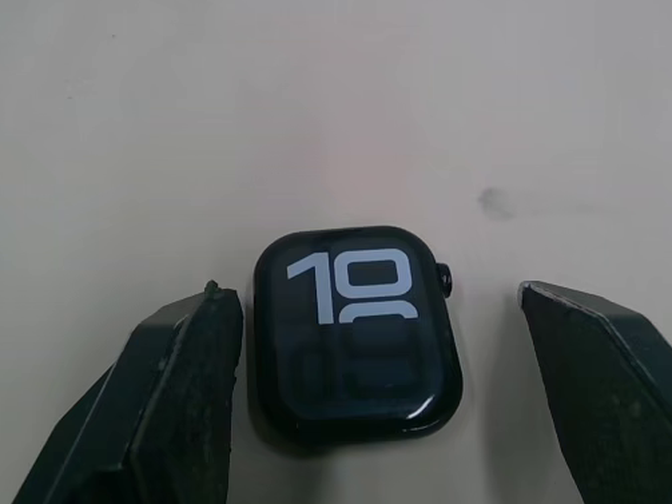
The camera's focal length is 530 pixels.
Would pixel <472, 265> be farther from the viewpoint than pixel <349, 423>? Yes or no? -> yes
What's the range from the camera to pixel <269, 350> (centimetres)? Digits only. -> 9.1
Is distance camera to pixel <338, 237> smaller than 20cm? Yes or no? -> yes
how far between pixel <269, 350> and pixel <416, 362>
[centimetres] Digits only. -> 2.5
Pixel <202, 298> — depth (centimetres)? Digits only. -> 8.8
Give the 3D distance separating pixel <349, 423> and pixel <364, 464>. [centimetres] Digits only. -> 1.1
